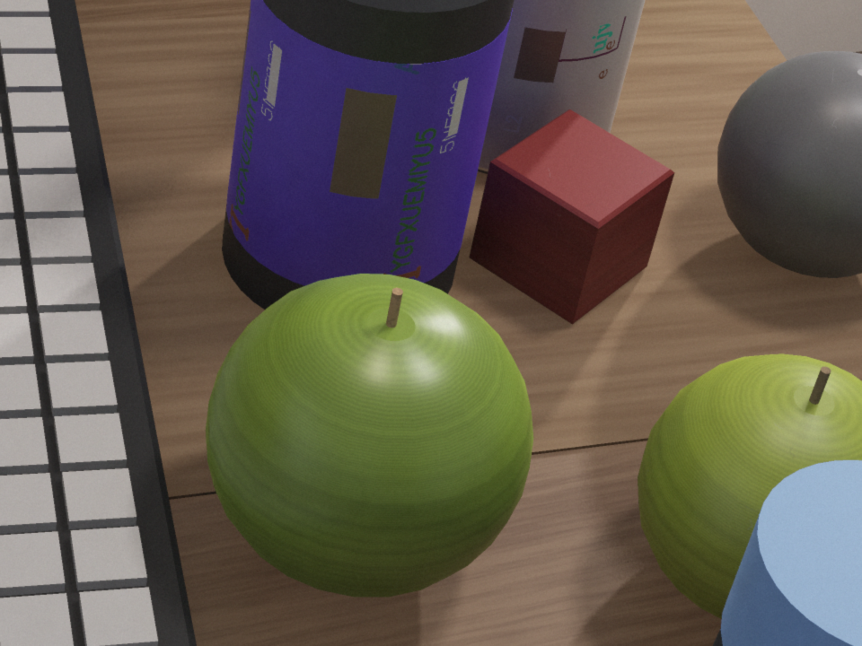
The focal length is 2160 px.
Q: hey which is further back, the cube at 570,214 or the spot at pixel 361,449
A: cube at 570,214
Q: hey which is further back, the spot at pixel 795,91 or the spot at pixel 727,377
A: spot at pixel 795,91
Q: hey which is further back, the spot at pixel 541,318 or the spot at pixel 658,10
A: spot at pixel 658,10
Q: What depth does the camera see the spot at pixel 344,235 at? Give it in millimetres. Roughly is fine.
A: 575
